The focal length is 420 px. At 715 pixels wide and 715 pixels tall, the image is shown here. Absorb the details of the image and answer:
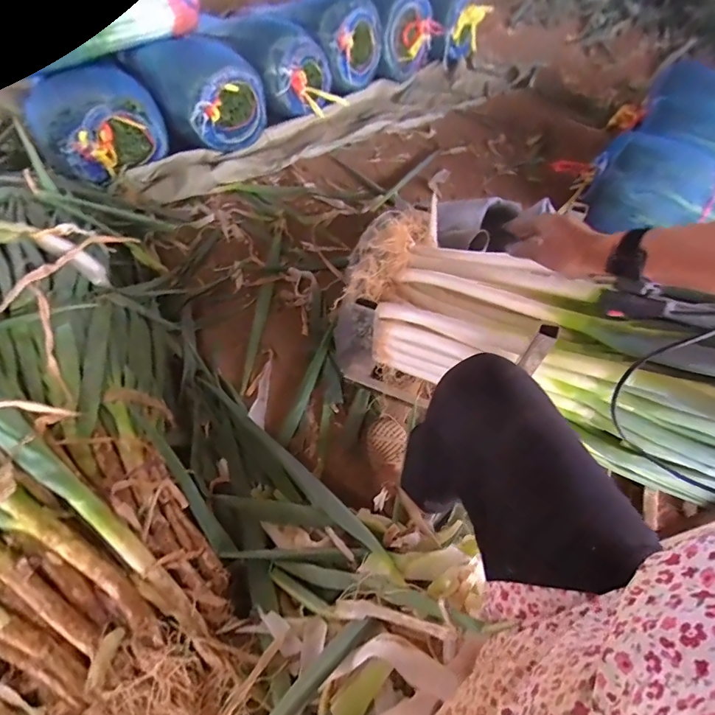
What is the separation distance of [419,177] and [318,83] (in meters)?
0.488

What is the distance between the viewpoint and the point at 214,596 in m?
0.604

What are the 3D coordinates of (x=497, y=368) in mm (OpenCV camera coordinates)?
(146, 12, 443)

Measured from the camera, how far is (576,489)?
400 mm

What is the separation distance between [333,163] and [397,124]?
0.367 meters

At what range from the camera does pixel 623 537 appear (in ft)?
1.260

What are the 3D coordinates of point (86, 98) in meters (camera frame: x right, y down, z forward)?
(-0.747, -0.714, 1.171)

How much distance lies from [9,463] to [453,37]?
2242 mm

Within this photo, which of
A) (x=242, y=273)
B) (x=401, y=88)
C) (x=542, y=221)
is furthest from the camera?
(x=401, y=88)

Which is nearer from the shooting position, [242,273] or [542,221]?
[542,221]

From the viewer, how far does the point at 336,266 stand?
4.012 ft

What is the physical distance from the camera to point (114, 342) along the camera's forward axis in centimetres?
80.1

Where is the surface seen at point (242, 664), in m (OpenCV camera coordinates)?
(-0.148, 0.393, 0.543)

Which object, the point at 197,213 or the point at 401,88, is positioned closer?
the point at 197,213

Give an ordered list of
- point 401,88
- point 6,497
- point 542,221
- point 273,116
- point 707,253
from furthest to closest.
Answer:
point 401,88 → point 273,116 → point 6,497 → point 542,221 → point 707,253

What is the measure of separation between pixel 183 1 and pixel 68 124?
688mm

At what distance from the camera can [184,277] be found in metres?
1.117

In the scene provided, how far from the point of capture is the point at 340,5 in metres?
1.499

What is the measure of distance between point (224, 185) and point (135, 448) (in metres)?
0.943

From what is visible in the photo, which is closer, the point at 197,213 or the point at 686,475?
the point at 686,475

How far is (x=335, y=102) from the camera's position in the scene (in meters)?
1.572

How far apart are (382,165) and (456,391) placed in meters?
1.292

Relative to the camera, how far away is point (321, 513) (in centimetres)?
68.3
